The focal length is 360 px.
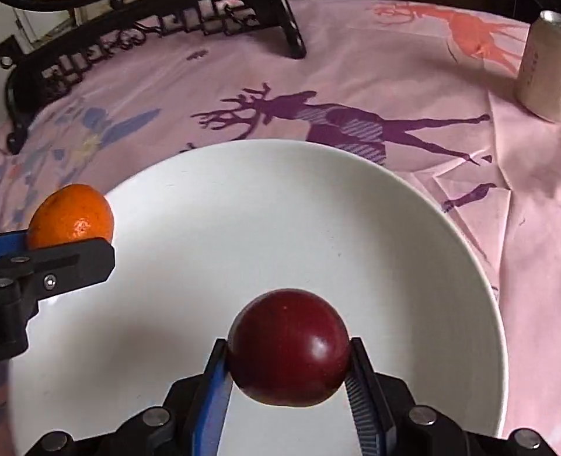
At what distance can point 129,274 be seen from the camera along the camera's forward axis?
208 mm

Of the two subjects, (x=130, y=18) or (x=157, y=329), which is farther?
(x=130, y=18)

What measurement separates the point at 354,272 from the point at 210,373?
112 mm

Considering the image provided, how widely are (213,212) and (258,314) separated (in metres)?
0.126

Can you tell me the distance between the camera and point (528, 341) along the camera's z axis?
0.149 meters

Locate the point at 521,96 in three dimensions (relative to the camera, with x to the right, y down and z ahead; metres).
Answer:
(0.215, -0.124, 0.256)

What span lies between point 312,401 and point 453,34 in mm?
425

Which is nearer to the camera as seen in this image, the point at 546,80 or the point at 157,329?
the point at 157,329

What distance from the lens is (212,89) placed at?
0.330 metres

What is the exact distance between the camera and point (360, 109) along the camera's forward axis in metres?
0.274

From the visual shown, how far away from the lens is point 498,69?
0.970ft

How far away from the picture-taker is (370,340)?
0.164 m

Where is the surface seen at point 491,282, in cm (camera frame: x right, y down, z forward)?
(11.6, 2.8, 17.2)

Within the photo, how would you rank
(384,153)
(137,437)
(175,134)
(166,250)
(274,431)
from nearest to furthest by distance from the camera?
(137,437) → (274,431) → (166,250) → (384,153) → (175,134)

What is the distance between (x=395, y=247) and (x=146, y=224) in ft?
0.496

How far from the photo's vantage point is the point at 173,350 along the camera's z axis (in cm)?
17.8

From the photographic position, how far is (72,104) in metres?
0.389

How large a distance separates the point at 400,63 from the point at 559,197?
201 millimetres

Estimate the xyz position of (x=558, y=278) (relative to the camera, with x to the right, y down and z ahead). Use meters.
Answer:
(0.163, 0.026, 0.162)

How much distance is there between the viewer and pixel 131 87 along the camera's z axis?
1.223 feet

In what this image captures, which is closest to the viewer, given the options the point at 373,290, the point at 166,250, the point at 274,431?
the point at 274,431

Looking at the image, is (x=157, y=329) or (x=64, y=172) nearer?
(x=157, y=329)

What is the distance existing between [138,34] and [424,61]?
0.330m
